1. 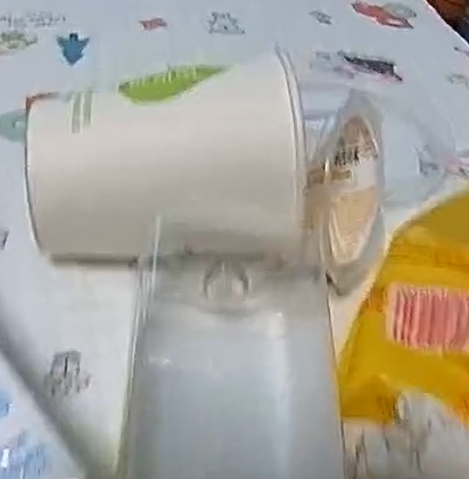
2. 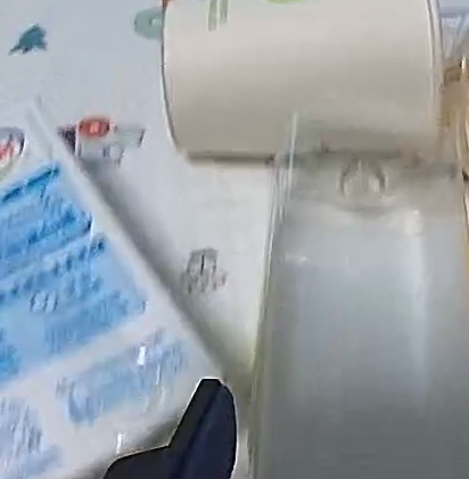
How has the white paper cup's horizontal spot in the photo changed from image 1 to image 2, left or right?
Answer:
Right.
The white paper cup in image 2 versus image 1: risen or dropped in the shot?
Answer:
Risen.
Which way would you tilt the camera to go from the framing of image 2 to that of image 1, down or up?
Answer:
Up.
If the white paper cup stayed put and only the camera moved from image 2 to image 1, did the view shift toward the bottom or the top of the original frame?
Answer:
The top.
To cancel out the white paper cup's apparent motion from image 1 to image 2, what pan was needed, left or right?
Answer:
Right.
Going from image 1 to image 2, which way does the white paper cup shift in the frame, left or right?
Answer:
Right.
